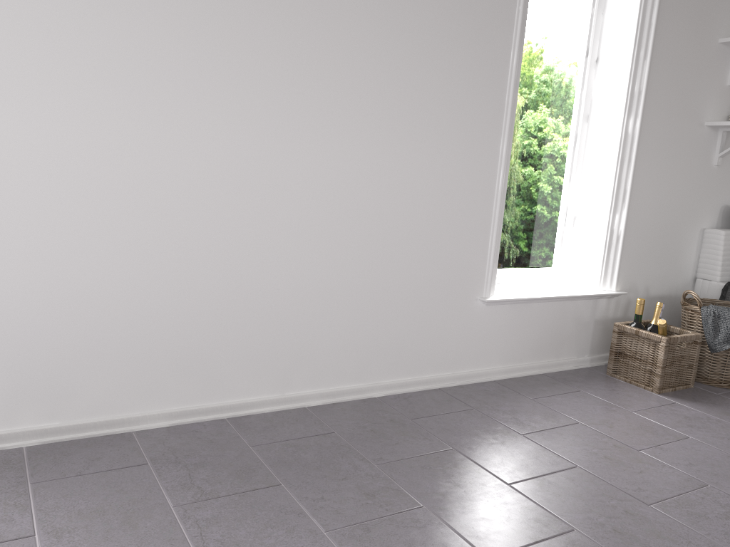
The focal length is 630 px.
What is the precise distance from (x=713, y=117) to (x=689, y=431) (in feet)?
5.83

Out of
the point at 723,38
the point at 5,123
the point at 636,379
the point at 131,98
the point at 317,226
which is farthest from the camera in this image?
the point at 723,38

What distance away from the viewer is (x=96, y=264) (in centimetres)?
187

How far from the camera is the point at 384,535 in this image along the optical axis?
1.55m

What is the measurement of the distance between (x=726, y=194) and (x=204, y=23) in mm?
2952

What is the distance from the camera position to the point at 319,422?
7.17 feet

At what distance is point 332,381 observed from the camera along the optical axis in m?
2.38

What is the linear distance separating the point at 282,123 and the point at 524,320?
4.71ft

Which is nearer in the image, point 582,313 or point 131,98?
point 131,98

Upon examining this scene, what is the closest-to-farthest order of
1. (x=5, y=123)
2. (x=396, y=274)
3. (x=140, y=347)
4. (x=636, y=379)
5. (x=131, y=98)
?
(x=5, y=123)
(x=131, y=98)
(x=140, y=347)
(x=396, y=274)
(x=636, y=379)

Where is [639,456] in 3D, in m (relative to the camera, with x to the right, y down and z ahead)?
(0.92, 0.62, 2.12)

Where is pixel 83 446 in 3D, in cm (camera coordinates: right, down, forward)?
(-84, 51, 188)

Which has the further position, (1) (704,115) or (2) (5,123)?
(1) (704,115)

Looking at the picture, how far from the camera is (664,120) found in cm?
309

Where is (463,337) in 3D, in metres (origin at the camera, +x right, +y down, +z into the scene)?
(0.42, 0.27, 2.68)

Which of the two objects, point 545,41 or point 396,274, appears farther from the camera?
point 545,41

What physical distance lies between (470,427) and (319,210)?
939 millimetres

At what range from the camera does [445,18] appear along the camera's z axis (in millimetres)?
2336

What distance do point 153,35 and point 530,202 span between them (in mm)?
1938

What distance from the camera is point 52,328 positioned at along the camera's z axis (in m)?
1.84

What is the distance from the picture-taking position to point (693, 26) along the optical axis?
3071 millimetres

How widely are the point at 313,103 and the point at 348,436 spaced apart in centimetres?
112

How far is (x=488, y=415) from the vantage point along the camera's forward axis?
7.80 ft
